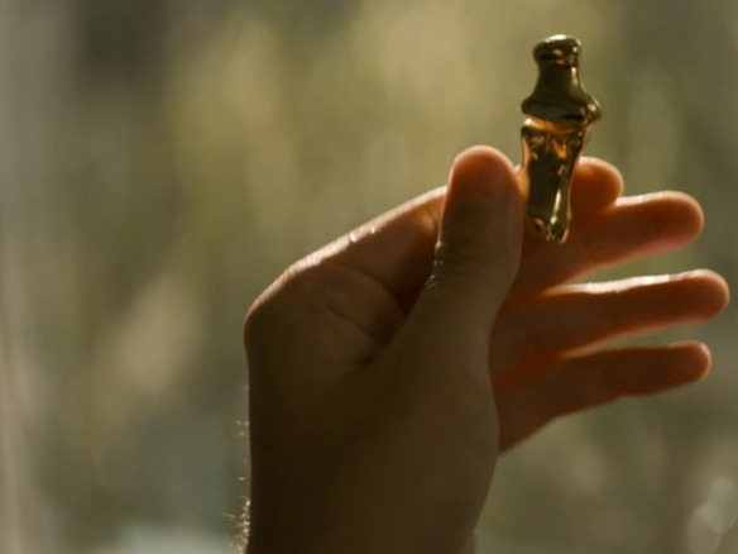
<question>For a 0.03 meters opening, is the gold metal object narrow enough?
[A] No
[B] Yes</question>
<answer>[B] Yes</answer>
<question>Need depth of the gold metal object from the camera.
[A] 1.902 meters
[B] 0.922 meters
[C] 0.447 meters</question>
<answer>[C] 0.447 meters</answer>
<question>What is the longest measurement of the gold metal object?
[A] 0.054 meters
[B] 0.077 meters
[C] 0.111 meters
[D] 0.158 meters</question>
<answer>[A] 0.054 meters</answer>
